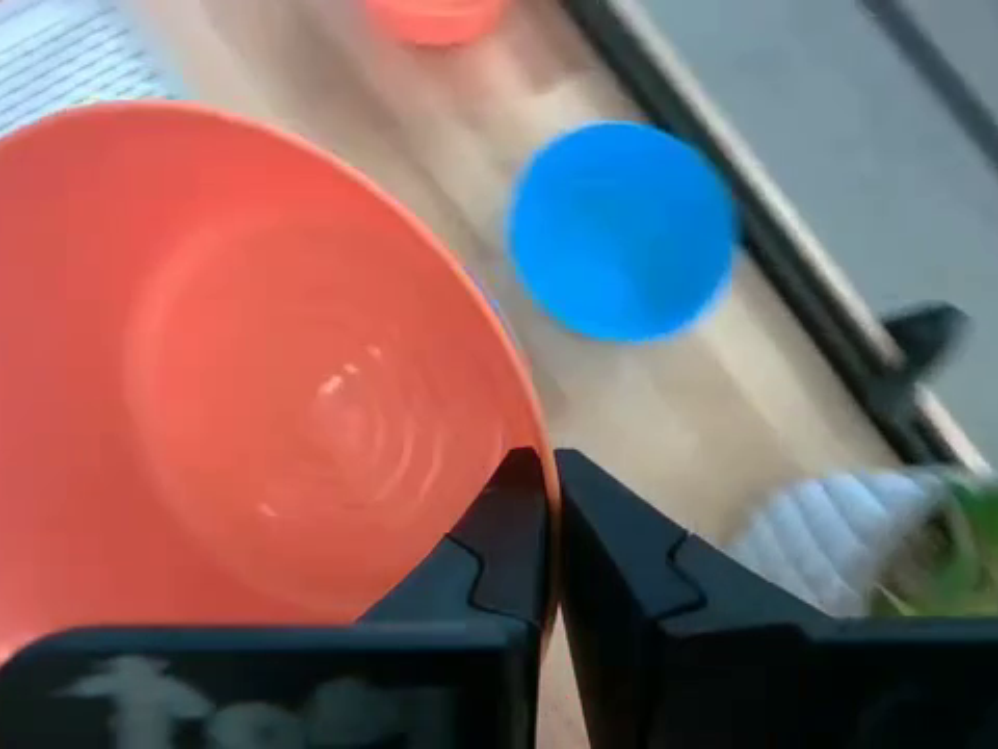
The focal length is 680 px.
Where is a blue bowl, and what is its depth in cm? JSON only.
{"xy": [620, 219], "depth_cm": 39.2}
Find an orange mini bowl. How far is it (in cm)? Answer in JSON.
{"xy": [211, 408], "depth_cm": 15.2}
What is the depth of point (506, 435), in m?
0.134
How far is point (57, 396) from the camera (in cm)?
13.8
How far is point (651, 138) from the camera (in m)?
0.358
